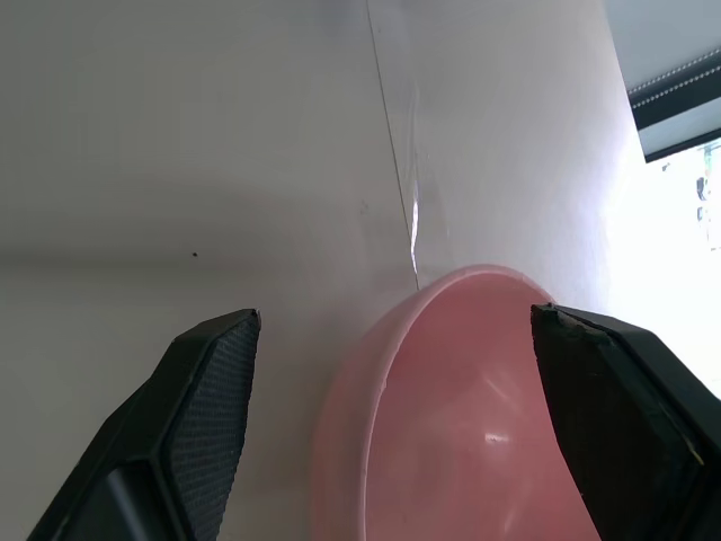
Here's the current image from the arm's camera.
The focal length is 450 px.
Operator: How far is the point at (x=423, y=180) from me, looking through this camera in meters? Round it. Digits only.
Robot: 0.23
Operator: How far is the point at (x=355, y=80) from me, looking through this camera in meters? Round it. Digits only.
Robot: 0.21
Operator: How far is the point at (x=187, y=400) from me, looking through this camera in meters? Round it. Digits only.
Robot: 0.06
Operator: How far is the point at (x=474, y=195) from me, looking through this camera in meters? Round it. Digits only.
Robot: 0.26
Operator: How far is the point at (x=367, y=45) from me, looking through this camera in meters? Round it. Digits only.
Robot: 0.22
Operator: How far is the point at (x=399, y=16) from me, looking through this camera in meters? Round it. Digits only.
Robot: 0.24
Operator: Find the distance between the point at (x=216, y=276) and the camera. [meters] Round it. Digits only.
Robot: 0.14
